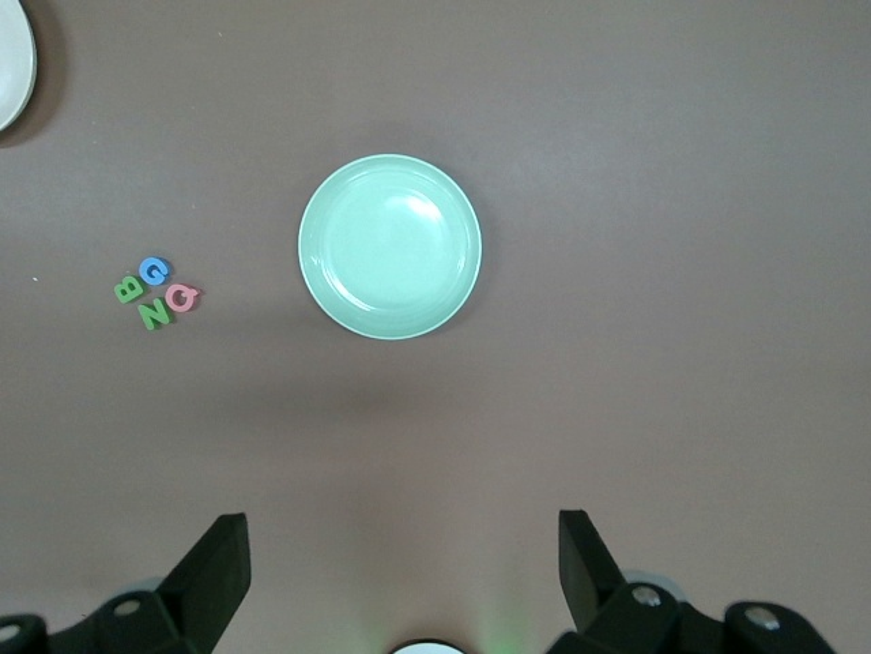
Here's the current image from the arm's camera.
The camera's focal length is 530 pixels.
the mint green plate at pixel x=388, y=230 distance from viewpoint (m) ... 0.586
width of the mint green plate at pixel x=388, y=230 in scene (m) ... 0.197
